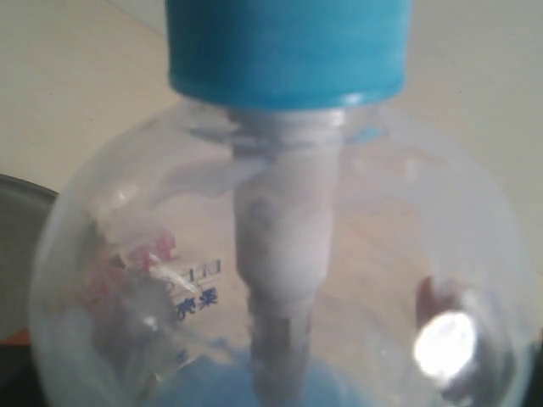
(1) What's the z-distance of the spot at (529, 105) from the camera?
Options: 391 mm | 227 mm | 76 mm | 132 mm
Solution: 391 mm
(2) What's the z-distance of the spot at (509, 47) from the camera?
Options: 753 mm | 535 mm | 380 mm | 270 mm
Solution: 380 mm
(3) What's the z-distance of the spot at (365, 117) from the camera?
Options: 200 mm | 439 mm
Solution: 439 mm
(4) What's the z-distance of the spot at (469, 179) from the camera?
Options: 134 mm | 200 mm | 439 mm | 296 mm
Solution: 439 mm
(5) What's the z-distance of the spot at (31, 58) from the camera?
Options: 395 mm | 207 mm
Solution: 395 mm
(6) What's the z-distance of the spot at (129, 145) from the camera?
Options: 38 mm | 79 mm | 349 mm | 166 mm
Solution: 349 mm
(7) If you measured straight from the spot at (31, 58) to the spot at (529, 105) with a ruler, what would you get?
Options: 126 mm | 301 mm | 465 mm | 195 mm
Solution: 465 mm
